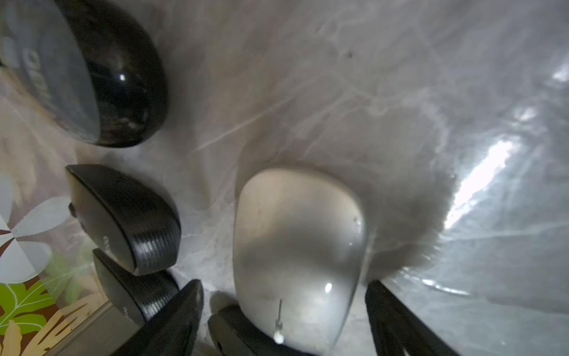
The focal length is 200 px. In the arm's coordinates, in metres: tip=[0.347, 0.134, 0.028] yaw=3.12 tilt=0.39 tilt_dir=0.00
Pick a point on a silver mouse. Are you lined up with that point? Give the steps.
Silver mouse: at (295, 246)
Spot straight below the gripper: (284, 291)
Gap right in the image ≈ 0.004 m
Gap up in the image ≈ 0.027 m
Image right, in the arm's axes = (cos(yaw), sin(yaw)) = (cos(3.12), sin(3.12)) = (-1.000, 0.022)
Image up, in the arm's axes = (-sin(yaw), cos(yaw)) = (-0.022, -1.000)
Move = gap right × image right + gap up × image up = 0.004 × (-1.000, 0.022) + 0.027 × (-0.022, -1.000) = (-0.005, -0.027) m
Goal = tip + move = (0.347, 0.134) + (-0.005, -0.027) = (0.342, 0.107) m
Length of the move = √((-0.005)² + (-0.027)²) = 0.027 m
Lined up (within 0.02 m)? 0.027 ≥ 0.02, so no
